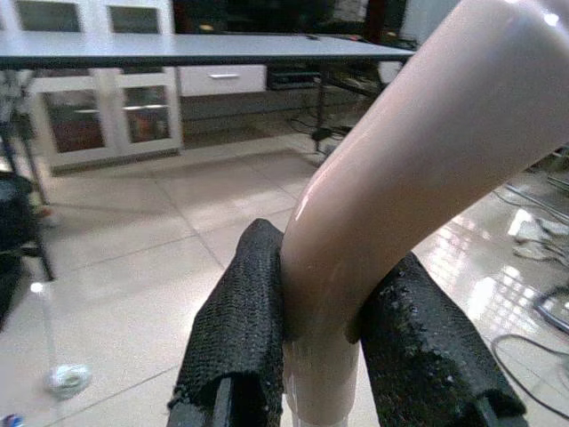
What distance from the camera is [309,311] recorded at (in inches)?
2.85

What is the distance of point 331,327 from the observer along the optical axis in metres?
0.07

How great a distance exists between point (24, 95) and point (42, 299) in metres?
0.56

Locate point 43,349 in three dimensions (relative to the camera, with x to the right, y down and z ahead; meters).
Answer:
(-0.597, 0.340, 0.884)

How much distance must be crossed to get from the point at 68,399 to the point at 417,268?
3.162 feet

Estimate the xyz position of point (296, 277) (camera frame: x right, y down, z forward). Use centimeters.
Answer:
(0.2, 1.3, 7.0)

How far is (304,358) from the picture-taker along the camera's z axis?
83 millimetres

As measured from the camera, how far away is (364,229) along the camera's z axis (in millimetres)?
61

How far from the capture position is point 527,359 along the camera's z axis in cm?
93.8

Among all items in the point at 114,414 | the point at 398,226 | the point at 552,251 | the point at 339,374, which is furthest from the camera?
the point at 552,251

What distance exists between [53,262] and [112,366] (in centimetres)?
47.7

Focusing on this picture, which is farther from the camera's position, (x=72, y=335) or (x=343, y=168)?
(x=72, y=335)

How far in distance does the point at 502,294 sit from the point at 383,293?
1279mm

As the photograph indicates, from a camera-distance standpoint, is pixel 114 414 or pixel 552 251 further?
pixel 552 251

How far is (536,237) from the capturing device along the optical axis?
1.40 meters

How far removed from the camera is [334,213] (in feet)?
0.20

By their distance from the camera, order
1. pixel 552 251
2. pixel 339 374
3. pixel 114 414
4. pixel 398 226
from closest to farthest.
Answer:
pixel 398 226 → pixel 339 374 → pixel 114 414 → pixel 552 251

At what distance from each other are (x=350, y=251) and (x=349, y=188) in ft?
0.04

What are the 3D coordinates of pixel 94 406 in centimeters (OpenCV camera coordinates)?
(-41.5, 42.3, 78.0)

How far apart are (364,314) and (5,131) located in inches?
42.91

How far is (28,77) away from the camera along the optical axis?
94.5 cm

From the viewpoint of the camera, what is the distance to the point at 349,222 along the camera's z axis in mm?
62

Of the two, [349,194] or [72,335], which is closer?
[349,194]
